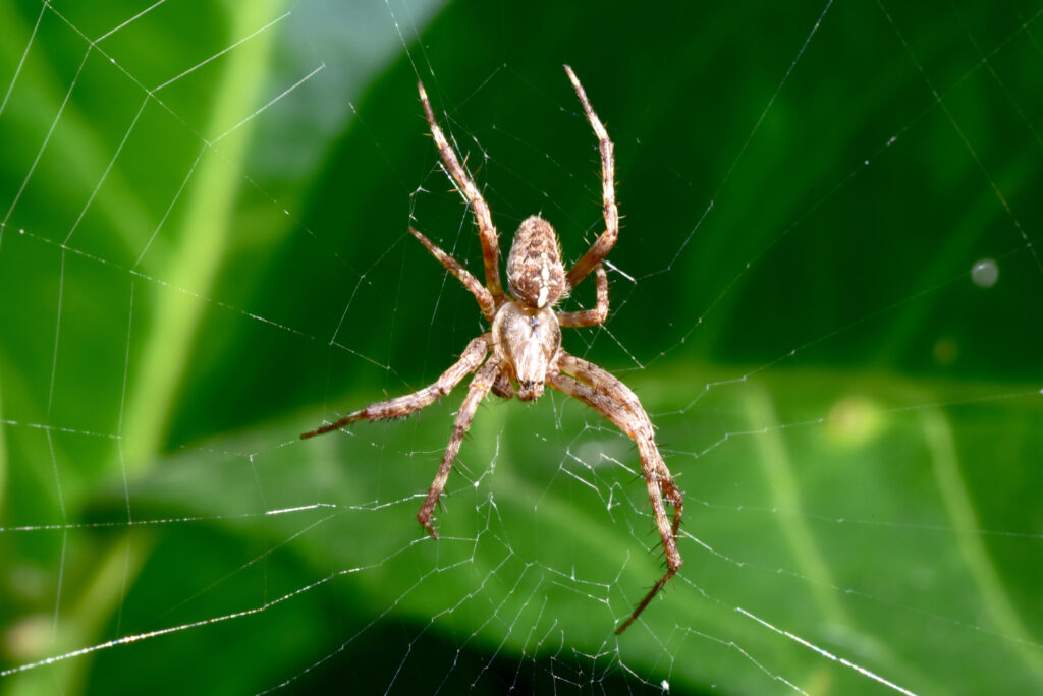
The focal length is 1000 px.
the spider at x=534, y=341 distance to camera: 1.8 inches
the spot at x=295, y=564 depth from viewpoint: 1.3 inches
the spot at x=996, y=226 distance from viewpoint: 1.5 inches
the spot at x=229, y=155 distance from viewpoint: 1.5 inches
the spot at x=229, y=155 to the spider at x=534, y=341 straight line: 0.6 inches
3D dist the spot at x=476, y=97 to the spot at x=996, y=226: 0.8 inches
the spot at x=476, y=97 distance to camera: 1.5 inches
